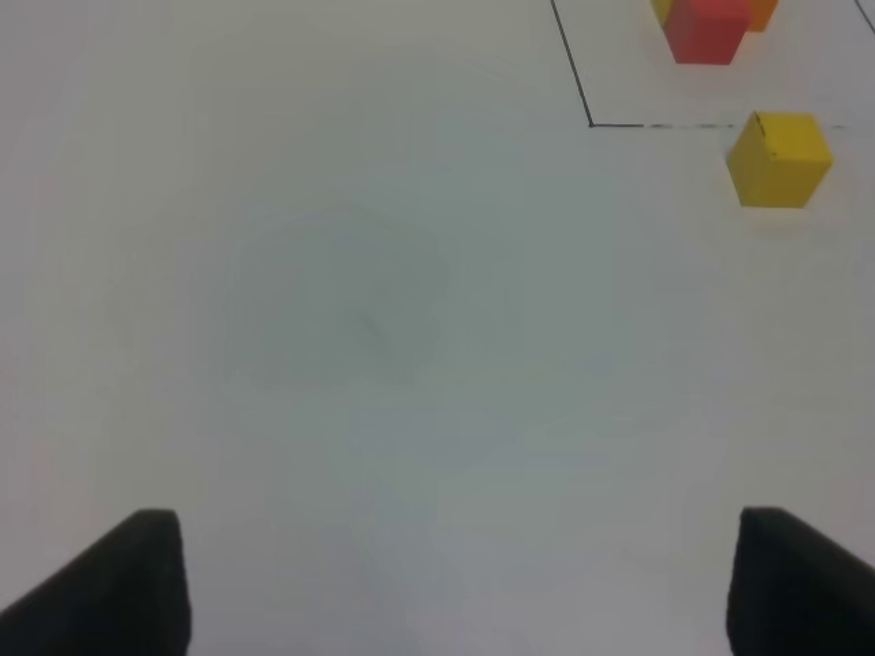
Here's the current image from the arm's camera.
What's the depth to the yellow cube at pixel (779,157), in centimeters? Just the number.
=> 46.7
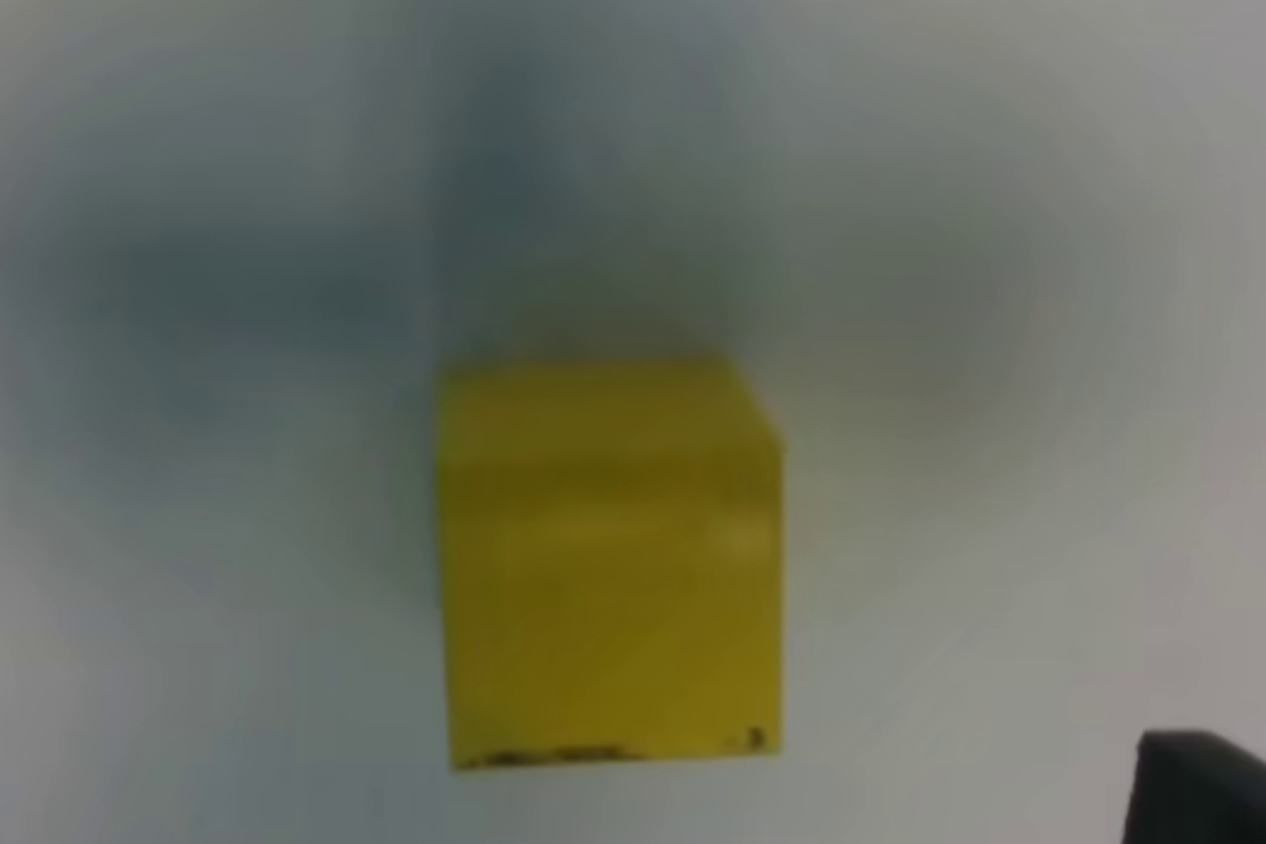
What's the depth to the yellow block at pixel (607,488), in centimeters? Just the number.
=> 16.9
